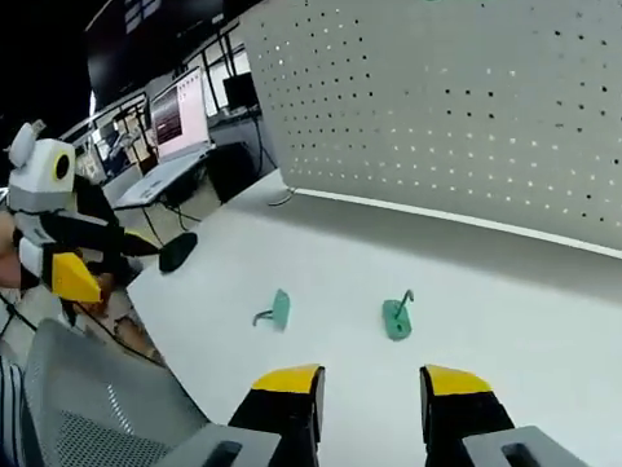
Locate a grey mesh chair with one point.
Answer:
(93,426)

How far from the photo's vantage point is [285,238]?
428mm

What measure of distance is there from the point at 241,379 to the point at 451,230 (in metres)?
0.311

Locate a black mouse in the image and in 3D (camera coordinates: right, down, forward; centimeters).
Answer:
[177, 252], at (-25.4, 3.4, 47.4)

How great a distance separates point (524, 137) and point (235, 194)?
2.806 metres

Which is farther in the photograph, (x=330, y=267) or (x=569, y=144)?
(x=330, y=267)

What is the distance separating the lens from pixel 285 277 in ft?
1.152

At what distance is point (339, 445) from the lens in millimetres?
165

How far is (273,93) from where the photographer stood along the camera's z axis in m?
0.436

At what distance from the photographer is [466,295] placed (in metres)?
0.240

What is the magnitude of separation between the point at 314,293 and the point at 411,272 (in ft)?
0.374

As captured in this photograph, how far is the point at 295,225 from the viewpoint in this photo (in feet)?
1.476

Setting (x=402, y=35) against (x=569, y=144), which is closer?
(x=569, y=144)

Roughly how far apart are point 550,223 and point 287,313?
0.334 meters

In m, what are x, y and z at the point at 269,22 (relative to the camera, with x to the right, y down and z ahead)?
(-0.088, -0.338, 0.345)

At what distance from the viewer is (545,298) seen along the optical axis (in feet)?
0.642

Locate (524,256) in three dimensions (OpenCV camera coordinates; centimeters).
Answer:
(24.5, 2.7, 24.7)

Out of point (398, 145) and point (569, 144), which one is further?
point (398, 145)

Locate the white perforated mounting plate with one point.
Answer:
(494, 89)

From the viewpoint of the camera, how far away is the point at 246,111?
278.8cm
